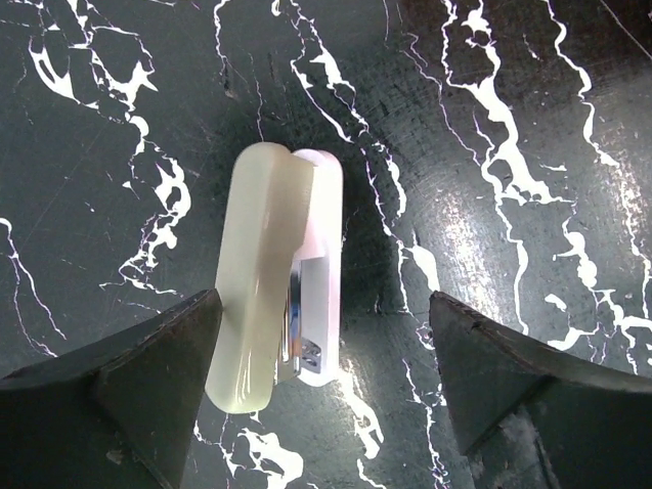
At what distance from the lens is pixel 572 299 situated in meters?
0.19

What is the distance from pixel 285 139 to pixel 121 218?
0.291 ft

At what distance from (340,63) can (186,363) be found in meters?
0.14

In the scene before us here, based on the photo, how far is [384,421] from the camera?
0.20 metres

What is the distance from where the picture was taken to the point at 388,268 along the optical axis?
190mm

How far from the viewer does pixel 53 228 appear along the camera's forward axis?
0.642ft

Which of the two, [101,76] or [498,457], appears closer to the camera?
[498,457]

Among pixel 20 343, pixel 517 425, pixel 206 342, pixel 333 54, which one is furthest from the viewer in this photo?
pixel 20 343

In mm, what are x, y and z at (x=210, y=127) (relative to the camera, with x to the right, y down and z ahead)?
(-53, -54, 183)

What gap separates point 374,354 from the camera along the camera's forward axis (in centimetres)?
19.8

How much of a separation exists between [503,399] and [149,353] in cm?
7.9

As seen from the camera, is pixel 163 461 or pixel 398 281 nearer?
pixel 163 461

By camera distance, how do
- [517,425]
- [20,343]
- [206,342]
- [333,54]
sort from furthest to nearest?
[20,343] > [333,54] > [206,342] > [517,425]

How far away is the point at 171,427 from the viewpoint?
103 mm

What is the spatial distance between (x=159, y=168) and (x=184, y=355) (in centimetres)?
10.9

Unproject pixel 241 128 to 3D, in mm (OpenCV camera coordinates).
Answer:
(-39, -53, 183)

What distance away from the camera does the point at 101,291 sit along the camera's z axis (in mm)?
200

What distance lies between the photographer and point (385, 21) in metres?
0.17

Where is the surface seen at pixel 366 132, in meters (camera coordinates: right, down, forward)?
(0.018, -0.050, 0.180)

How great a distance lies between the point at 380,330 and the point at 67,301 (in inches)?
6.28

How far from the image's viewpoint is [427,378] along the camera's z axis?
19.9cm

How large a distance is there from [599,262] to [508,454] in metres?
0.14
